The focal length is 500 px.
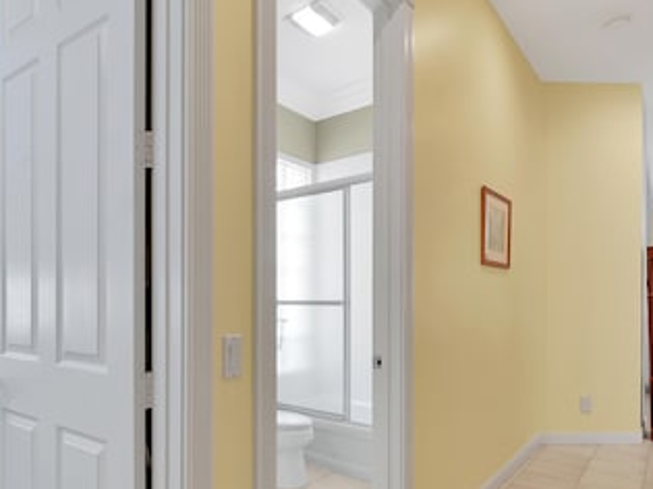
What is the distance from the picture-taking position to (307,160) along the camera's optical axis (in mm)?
4860

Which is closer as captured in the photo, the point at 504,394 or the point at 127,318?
the point at 127,318

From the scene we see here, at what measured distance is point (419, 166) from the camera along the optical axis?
228cm

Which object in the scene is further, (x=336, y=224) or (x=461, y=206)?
(x=336, y=224)

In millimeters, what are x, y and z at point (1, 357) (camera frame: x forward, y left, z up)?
(1415, 1027, -355)

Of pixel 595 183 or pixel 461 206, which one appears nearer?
pixel 461 206

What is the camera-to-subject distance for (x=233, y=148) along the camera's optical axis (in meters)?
1.27

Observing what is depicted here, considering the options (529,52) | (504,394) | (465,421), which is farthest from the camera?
(529,52)

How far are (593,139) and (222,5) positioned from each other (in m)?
3.93

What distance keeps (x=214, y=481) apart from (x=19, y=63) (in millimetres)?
1333

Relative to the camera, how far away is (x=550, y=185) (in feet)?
14.4

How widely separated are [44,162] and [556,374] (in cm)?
407

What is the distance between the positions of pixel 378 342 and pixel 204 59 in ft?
4.40

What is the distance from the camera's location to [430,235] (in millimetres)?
2334

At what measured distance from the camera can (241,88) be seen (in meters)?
1.31

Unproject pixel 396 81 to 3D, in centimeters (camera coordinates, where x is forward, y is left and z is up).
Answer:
(218, -25, 63)

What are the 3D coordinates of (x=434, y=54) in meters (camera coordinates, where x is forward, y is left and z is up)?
(2.49, -0.45, 0.83)

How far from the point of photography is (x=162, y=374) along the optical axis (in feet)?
3.53

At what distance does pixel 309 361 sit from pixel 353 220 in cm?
107

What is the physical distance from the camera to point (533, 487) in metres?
3.14

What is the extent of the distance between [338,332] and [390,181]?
68.4 inches

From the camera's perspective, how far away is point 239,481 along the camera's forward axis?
1185 millimetres

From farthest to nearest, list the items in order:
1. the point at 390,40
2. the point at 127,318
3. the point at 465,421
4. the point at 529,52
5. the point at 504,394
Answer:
the point at 529,52 > the point at 504,394 > the point at 465,421 > the point at 390,40 > the point at 127,318
